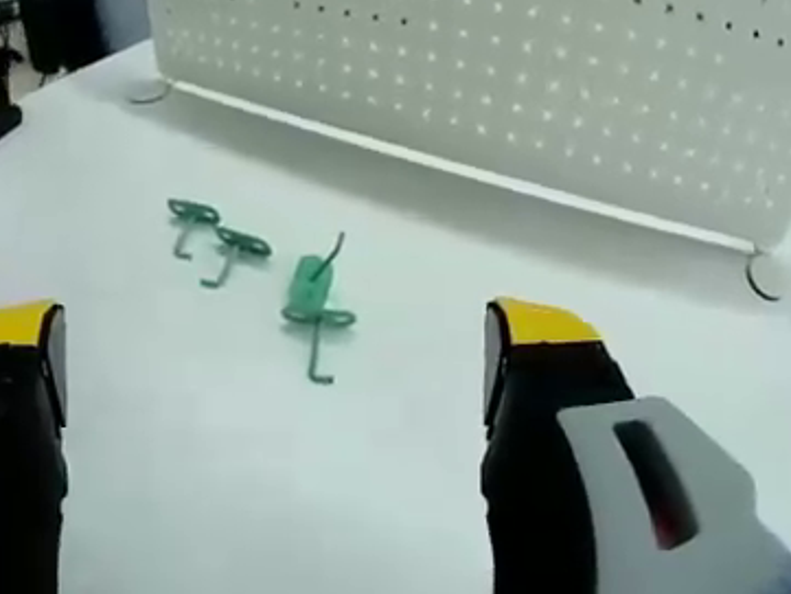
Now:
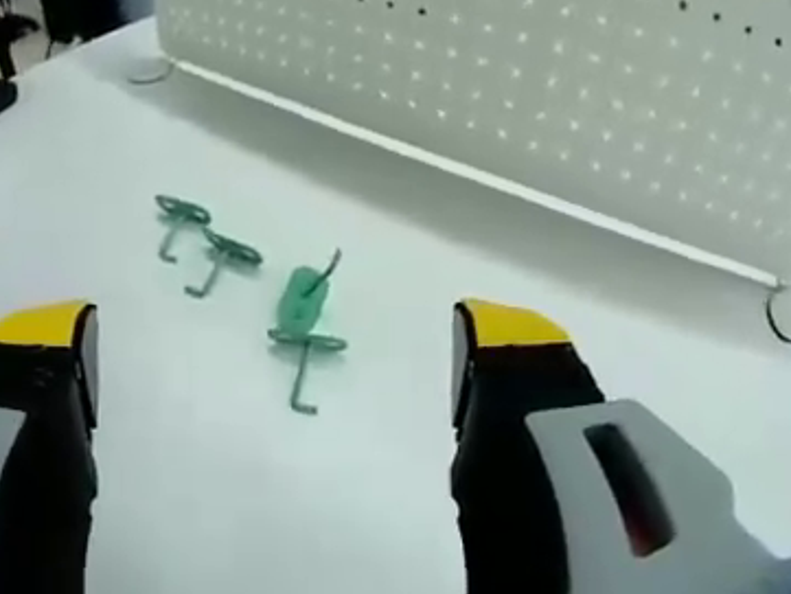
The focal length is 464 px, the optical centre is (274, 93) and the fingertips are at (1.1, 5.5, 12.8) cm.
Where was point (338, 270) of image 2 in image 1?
[340, 254]
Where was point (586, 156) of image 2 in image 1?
[559, 144]
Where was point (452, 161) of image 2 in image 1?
[434, 156]
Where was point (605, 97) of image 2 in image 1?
[574, 88]
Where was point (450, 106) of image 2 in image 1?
[433, 105]
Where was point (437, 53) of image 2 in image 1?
[418, 58]
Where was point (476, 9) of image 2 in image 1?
[452, 17]
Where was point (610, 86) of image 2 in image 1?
[577, 78]
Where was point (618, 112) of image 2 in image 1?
[587, 101]
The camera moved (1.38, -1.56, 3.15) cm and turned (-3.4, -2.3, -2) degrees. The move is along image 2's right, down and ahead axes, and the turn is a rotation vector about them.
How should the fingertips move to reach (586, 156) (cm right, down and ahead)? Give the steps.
Same point in image 1: (559, 144)
Lens distortion: too large to triangulate
Depth by eye ≈ 27.6 cm
Right of the camera ≈ 22.3 cm
Down from the camera ≈ 4.5 cm
From the fingertips = (right, down, depth) − fingertips = (22.3, 4.5, 27.6) − (1.1, 5.5, 12.8) = (21.2, -1.0, 14.8) cm
Between the fingers? no
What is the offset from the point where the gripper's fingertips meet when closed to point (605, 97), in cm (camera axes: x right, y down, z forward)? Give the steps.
Same point in image 1: (574, 88)
Lens distortion: significant, but it mostly cancels in the depth
Without the rotation = (574, 88) rotated by (3.4, 2.3, 2) degrees = (602, 71)
Parallax in y = 71 − 97 = -26 px
Pixels from centre = 71 − 93 = -22 px
Depth = (focal length × move down − pixels from centre × move ahead) / parallax = (464 × (-1.56) − (-22) × 3.15) / (-26) = (-723.84 − (-69.3)) / (-26) = -654.54 / (-26) = 25.2 cm
Right of the camera ≈ 22.0 cm
Down from the camera ≈ 0.3 cm
From the fingertips = (right, down, depth) − fingertips = (22.0, 0.3, 25.2) − (1.1, 5.5, 12.8) = (20.9, -5.2, 12.4) cm
Between the fingers? no
